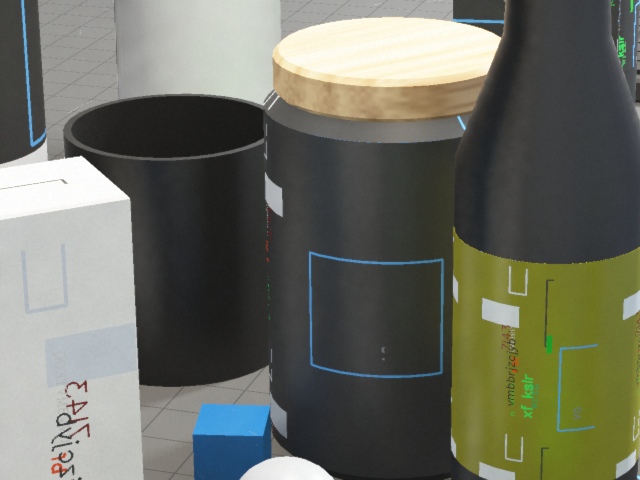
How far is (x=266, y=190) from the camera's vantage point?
0.715m

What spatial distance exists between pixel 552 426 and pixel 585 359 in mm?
24

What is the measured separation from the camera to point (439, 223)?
0.682 m

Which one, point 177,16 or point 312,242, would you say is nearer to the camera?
point 312,242

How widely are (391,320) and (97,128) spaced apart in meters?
0.194

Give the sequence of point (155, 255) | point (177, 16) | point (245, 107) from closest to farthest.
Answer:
point (155, 255) → point (245, 107) → point (177, 16)

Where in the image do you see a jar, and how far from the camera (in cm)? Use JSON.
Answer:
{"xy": [366, 240], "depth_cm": 68.2}

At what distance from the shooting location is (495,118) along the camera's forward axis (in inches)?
23.81

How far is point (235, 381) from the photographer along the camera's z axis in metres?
0.803

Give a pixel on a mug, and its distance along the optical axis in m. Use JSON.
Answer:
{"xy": [188, 228], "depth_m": 0.776}

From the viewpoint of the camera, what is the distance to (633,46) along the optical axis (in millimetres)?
1061

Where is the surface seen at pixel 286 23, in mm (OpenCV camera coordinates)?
(-21, -139, 1311)

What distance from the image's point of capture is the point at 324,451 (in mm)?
717

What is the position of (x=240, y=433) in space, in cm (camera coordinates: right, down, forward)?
(-2.7, 6.7, 70.6)

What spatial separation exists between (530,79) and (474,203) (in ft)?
0.136

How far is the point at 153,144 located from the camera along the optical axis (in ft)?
2.786

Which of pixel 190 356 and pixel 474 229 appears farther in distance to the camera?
pixel 190 356

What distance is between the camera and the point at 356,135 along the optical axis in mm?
672

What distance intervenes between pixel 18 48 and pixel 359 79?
0.971 ft
